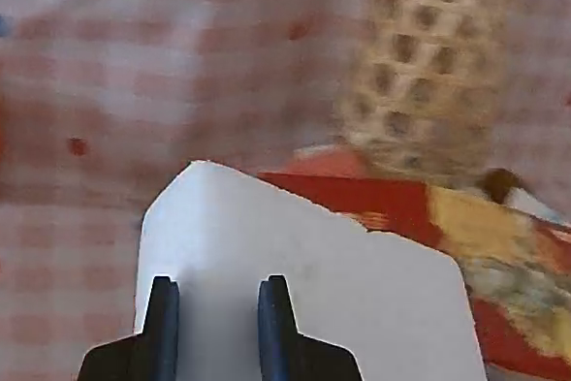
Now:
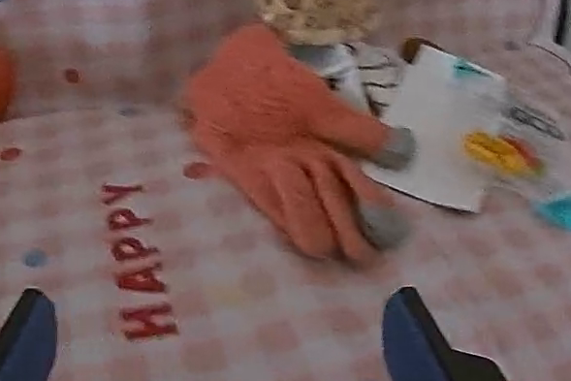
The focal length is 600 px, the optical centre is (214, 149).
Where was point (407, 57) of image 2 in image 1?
[496, 200]
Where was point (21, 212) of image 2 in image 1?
out of view
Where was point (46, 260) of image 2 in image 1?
out of view
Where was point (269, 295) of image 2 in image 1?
out of view
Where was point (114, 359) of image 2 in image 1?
out of view
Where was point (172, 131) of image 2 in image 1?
hidden
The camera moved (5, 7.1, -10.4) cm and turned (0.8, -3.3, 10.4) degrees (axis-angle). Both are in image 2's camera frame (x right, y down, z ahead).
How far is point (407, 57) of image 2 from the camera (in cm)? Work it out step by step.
In image 1: (496, 200)
Lens distortion: too large to triangulate
Depth by eye ≈ 46.1 cm
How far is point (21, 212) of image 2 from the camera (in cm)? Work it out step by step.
In image 1: out of view, so can't triangulate
Depth by eye ≈ 31.4 cm
